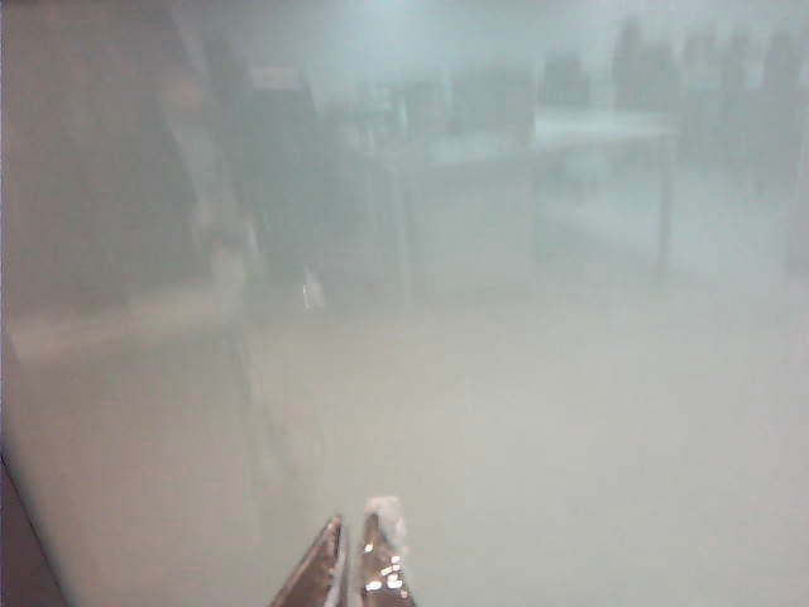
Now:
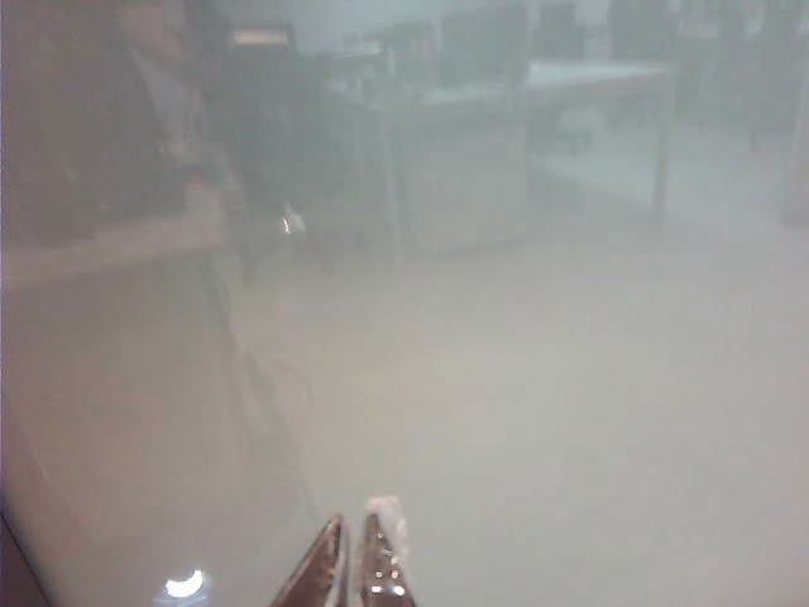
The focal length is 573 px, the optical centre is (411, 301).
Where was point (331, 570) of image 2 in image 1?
on the gripper
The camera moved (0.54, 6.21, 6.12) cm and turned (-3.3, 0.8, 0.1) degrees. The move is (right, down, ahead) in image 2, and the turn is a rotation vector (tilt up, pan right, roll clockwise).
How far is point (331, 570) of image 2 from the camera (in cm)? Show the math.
In image 1: it moves with the camera, so can't triangulate
Estimated depth ≈ 8.2 cm
